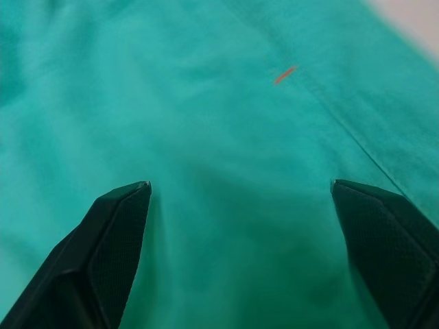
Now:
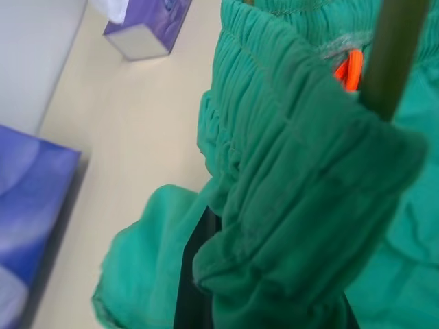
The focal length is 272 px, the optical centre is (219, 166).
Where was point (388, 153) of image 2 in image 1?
moved
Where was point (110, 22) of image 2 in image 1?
out of view
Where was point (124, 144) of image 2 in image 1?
out of view
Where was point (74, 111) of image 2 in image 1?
out of view
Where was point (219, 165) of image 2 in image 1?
moved
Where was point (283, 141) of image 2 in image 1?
out of view
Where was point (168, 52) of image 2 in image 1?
out of view
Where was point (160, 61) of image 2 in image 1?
out of view
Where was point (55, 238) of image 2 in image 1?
out of view
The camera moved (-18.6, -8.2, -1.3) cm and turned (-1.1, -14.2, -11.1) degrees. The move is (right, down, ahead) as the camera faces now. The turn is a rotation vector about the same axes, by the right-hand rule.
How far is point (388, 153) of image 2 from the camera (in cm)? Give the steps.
In image 1: it moved, so can't triangulate
Depth by eye: about 5.2 cm
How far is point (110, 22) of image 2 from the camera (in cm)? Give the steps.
In image 1: out of view, so can't triangulate
Depth by eye: about 39.5 cm
